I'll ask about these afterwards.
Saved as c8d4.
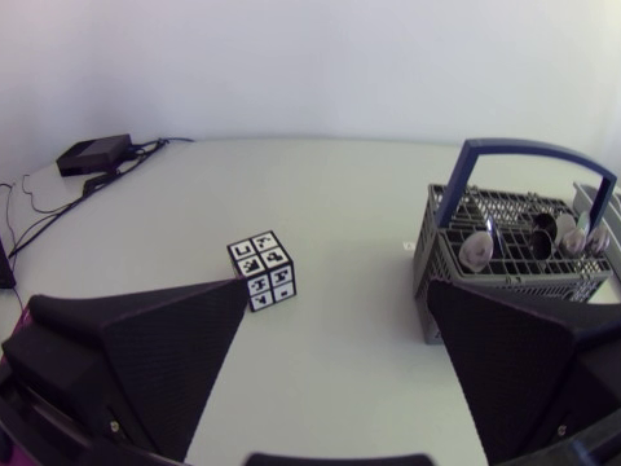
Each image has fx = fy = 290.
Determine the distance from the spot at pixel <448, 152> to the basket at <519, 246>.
48.9 centimeters

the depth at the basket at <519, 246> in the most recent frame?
23.6 centimeters

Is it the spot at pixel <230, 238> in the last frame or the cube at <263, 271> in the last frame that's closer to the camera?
the cube at <263, 271> in the last frame

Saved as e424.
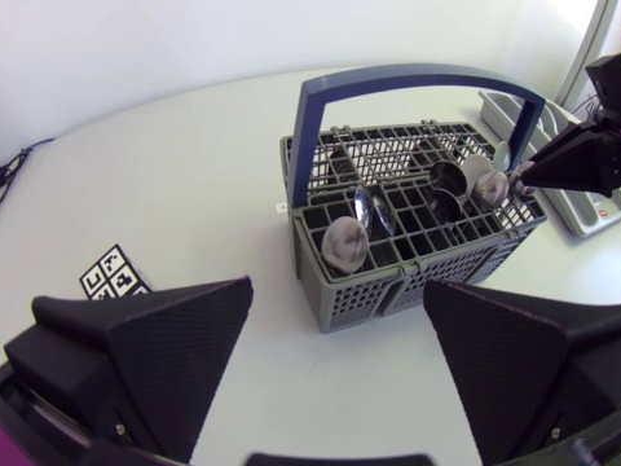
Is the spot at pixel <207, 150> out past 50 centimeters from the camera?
no

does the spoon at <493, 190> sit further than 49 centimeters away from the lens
no

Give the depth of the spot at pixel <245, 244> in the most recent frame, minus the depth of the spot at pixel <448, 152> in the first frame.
-32.6 centimeters

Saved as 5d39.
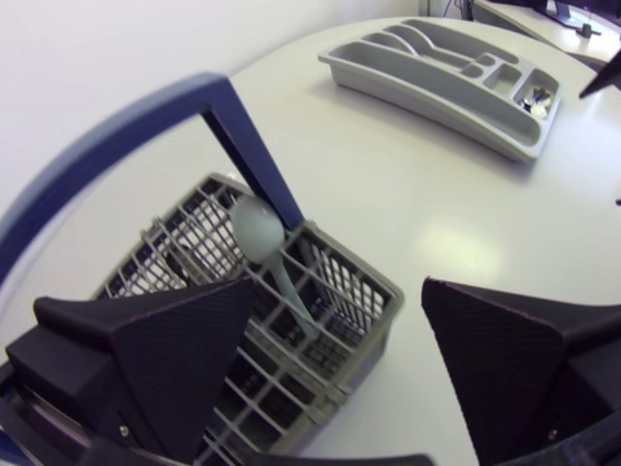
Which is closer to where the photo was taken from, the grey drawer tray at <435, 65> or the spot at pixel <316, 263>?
the spot at pixel <316, 263>

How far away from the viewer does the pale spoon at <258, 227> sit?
13.2 centimeters

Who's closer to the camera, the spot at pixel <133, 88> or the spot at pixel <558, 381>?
the spot at pixel <558, 381>

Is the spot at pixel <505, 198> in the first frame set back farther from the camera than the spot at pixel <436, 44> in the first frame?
no

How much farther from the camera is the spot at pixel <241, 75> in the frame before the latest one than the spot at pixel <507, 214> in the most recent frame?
30.5 centimeters

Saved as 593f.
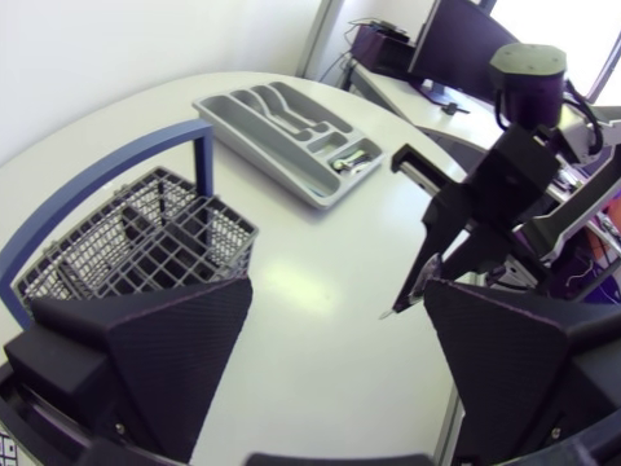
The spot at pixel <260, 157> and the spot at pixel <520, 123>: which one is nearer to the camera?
the spot at pixel <520, 123>

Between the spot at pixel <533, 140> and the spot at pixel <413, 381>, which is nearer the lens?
the spot at pixel <533, 140>

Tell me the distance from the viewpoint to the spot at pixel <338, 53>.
139.5 centimeters

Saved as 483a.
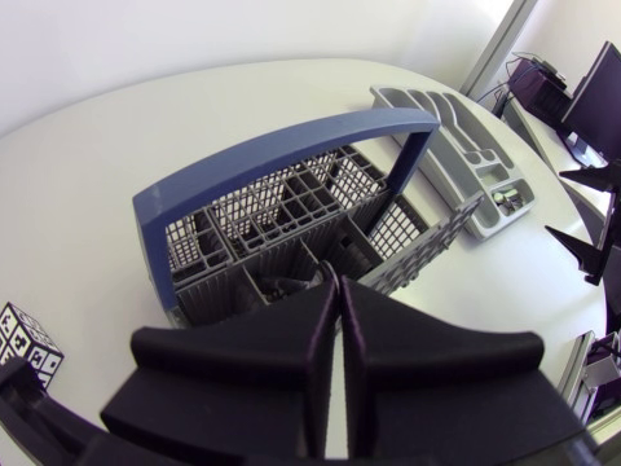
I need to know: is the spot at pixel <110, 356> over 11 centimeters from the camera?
yes

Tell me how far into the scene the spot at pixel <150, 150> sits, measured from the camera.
37.5 centimeters

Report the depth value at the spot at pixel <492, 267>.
40.4 centimeters

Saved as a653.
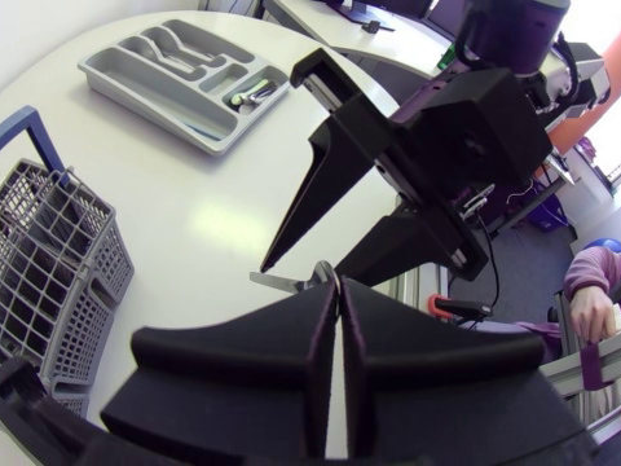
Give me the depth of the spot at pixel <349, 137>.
12.4 centimeters

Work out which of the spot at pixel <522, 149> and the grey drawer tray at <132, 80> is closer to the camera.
the spot at pixel <522, 149>

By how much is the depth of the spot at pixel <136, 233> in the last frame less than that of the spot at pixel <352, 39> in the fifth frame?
36.3 centimeters

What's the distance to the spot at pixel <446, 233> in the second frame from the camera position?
20.2 centimeters

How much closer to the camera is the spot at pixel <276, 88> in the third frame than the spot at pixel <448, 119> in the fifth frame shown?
11.8 centimeters

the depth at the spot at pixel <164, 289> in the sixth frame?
30.0 centimeters

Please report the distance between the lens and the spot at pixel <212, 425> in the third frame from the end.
24.6 centimeters

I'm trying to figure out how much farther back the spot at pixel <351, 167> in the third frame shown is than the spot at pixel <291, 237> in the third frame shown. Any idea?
18.7 centimeters

